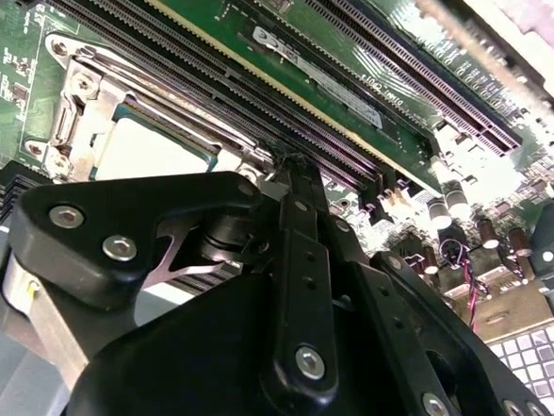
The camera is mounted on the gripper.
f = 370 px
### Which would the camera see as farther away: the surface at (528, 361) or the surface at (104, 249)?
The surface at (528, 361).

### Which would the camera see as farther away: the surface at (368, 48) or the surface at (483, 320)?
The surface at (483, 320).

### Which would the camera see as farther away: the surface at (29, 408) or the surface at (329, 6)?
The surface at (29, 408).

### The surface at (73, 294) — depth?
About 7.1 cm.

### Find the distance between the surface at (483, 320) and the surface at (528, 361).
About 2.6 cm.

